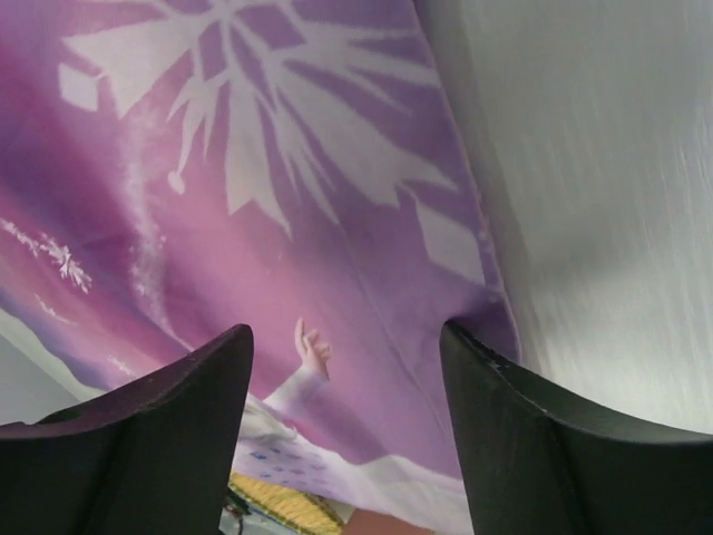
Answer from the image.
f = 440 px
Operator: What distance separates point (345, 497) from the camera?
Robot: 0.312 m
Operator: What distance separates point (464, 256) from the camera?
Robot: 0.123 m
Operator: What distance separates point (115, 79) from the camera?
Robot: 0.145 m
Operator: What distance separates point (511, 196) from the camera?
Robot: 0.104 m
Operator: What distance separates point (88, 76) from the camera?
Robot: 0.151 m
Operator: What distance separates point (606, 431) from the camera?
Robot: 0.063 m
